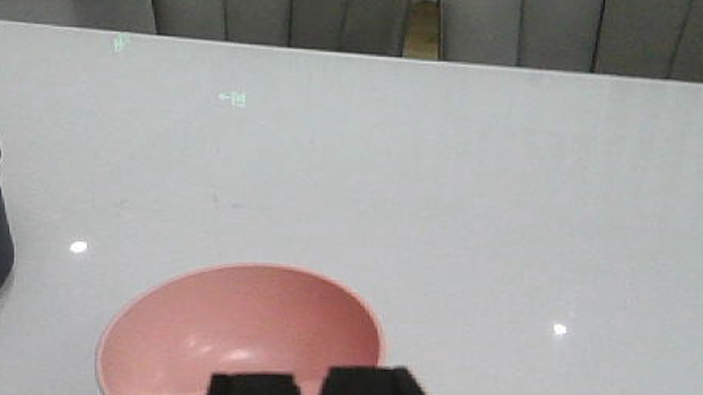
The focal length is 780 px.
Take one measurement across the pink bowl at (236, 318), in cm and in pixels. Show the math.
Real span ≈ 13.3 cm
Edges: (104, 393), (369, 308)
Apparent span = √((369 - 104)² + (393 - 308)²) = 278 px
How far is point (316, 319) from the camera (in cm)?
41.9
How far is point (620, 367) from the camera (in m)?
0.44
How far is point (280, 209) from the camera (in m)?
0.60
